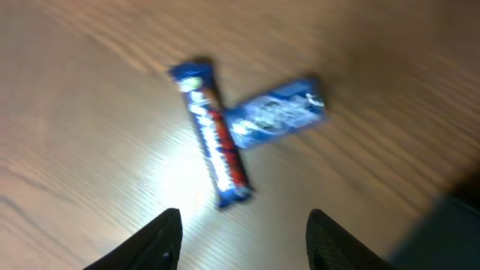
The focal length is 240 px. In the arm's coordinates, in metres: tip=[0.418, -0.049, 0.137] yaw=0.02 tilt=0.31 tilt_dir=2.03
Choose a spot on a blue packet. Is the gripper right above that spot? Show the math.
Blue packet: pixel (287, 109)
Spot straight below the gripper: (261, 145)
Error right in the image ≈ 0.023 m
Error up in the image ≈ 0.037 m
Image right, in the arm's axes = (cos(yaw), sin(yaw)) = (cos(0.02), sin(0.02)) = (1.000, 0.020)
Image up, in the arm's axes = (-sin(yaw), cos(yaw)) = (-0.020, 1.000)
Move = error right × image right + error up × image up = 0.023 × (1.000, 0.020) + 0.037 × (-0.020, 1.000) = (0.022, 0.037) m
Goal = tip + move = (0.418, -0.049) + (0.022, 0.037) = (0.440, -0.012) m
Distance to move = √(0.022² + 0.037²) = 0.043 m
Lined up (within 0.02 m)? 0.043 ≥ 0.02, so no
